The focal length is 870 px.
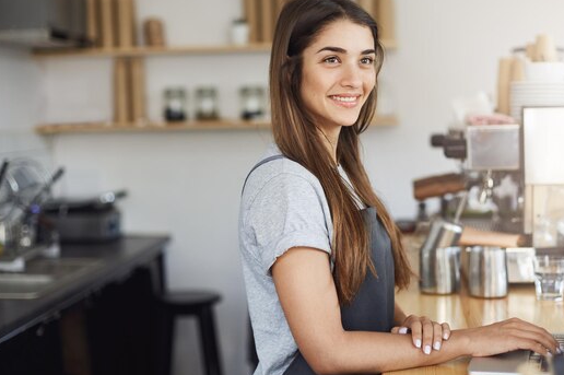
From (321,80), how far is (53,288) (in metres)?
1.70

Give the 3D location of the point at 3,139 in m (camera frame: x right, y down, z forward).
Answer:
(-1.27, -0.22, 4.01)

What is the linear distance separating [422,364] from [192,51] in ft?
9.54

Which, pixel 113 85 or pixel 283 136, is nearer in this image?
pixel 283 136

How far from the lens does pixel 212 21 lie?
434 centimetres

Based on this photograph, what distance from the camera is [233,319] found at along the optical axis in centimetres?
450

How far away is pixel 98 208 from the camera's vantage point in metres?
4.14

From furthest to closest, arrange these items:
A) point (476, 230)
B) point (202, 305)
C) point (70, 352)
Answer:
point (202, 305)
point (70, 352)
point (476, 230)

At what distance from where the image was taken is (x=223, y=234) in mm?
4482

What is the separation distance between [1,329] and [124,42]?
2064 mm

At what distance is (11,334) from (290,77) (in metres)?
1.40

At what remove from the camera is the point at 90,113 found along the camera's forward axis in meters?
4.48

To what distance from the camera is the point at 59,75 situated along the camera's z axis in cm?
450

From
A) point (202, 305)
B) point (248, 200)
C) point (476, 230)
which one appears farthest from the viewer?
point (202, 305)

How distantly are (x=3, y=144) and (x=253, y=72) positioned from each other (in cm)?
124

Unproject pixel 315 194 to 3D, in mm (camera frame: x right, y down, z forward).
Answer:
(62, 12, 1615)

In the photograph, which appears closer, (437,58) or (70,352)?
(70,352)

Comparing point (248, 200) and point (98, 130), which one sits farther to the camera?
point (98, 130)

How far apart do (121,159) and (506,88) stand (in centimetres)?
227

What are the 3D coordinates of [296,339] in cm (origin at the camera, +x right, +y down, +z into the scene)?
(3, 27, 158)

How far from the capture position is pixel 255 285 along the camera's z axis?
169cm

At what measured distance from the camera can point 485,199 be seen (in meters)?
2.42

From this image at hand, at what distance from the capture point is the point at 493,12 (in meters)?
4.16
